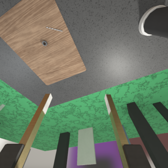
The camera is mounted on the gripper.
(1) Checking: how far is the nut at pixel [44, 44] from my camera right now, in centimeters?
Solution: 34.6 cm
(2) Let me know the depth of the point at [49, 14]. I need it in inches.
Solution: 11.4 in
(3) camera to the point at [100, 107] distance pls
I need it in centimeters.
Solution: 192.3 cm
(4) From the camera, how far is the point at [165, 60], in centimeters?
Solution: 41.0 cm
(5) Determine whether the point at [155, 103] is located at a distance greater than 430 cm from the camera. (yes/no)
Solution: no
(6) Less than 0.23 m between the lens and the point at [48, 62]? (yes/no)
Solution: no
